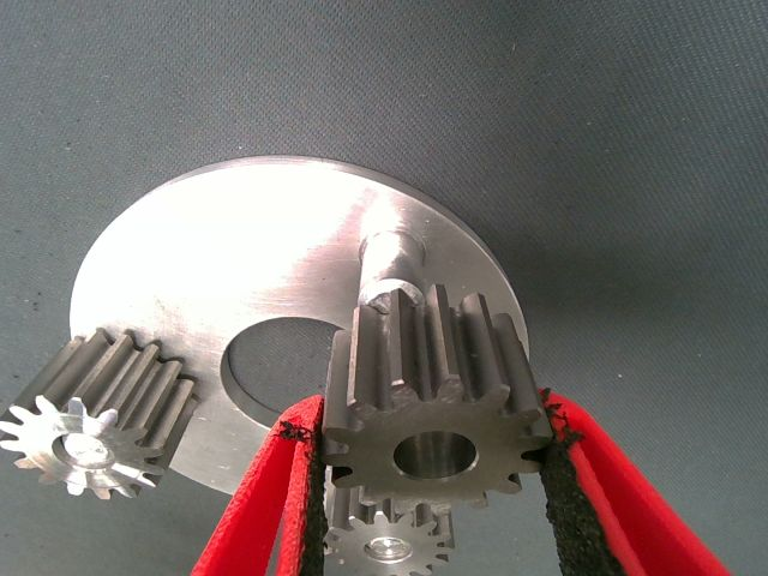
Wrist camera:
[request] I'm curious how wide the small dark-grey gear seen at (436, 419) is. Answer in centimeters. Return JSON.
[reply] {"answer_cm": 3.5}
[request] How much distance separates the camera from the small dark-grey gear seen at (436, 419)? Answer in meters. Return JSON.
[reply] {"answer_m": 0.075}
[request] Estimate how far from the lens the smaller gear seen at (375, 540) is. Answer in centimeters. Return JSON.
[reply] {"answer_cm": 14.1}
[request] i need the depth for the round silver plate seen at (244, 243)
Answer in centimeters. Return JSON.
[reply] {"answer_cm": 11.8}
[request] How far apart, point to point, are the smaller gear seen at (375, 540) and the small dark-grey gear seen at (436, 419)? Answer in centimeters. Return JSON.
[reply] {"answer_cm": 8.8}
